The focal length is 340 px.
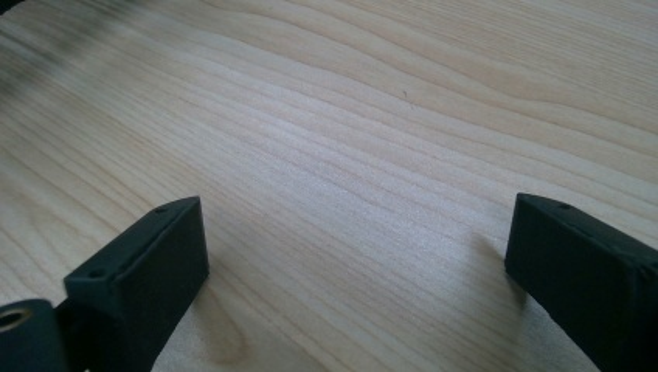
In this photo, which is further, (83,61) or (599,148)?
(83,61)

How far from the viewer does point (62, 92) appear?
138 millimetres

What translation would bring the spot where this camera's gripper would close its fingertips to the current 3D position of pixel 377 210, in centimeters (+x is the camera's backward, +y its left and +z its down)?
(-0.1, -0.8, 0.2)

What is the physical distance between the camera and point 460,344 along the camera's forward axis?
9.4cm

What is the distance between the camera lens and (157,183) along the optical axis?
0.388 ft

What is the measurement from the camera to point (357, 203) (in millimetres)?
114

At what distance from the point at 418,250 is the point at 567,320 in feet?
0.14

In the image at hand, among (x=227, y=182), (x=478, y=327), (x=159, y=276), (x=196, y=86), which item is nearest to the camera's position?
(x=159, y=276)

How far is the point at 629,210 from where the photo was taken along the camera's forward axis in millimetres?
110

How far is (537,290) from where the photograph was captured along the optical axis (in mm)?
77

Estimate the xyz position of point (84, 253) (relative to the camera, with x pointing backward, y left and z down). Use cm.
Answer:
(-10.7, 7.8, 2.2)

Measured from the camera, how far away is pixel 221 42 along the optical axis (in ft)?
0.49

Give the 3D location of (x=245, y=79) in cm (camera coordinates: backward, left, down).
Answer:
(-13.9, 3.4, -4.4)

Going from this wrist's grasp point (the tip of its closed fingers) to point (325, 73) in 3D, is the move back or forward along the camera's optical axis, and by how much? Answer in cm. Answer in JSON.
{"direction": "forward", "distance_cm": 2.8}

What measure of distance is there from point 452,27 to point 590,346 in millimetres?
136

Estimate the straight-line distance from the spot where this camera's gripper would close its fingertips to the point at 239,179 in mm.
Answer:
41

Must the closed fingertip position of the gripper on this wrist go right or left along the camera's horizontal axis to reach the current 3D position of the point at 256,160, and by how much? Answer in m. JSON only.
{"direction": "left", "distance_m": 0.035}

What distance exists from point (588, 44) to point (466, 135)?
0.255 ft

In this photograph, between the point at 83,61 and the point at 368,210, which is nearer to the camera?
the point at 368,210

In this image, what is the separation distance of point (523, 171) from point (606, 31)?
89 mm

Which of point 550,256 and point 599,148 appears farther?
point 599,148

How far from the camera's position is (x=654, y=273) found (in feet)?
0.17

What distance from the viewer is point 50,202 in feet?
0.38

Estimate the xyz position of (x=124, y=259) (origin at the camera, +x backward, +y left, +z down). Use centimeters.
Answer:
(-6.0, 3.7, 1.3)

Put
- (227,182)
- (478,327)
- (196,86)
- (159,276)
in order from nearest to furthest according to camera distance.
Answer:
(159,276) < (478,327) < (227,182) < (196,86)

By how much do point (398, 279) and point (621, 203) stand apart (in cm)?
8.0

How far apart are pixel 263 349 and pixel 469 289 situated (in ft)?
0.21
